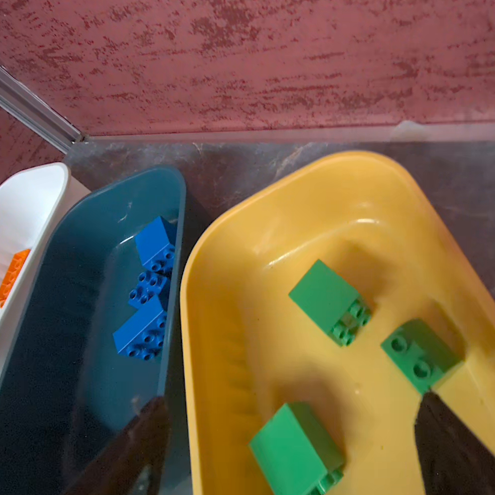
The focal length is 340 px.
**Question:** Is the gripper lined up with the yellow tub located at 229,348 to within 40 millimetres?
(A) Yes (B) No
**Answer:** (B) No

**Question:** Measure the sideways offset of the blue tub located at 61,348 from the jaws.
(A) 201 millimetres to the right (B) 201 millimetres to the left
**Answer:** (B) 201 millimetres to the left

**Question:** What distance separates the yellow tub located at 229,348 from the camera?
(A) 376 millimetres (B) 237 millimetres
**Answer:** (B) 237 millimetres

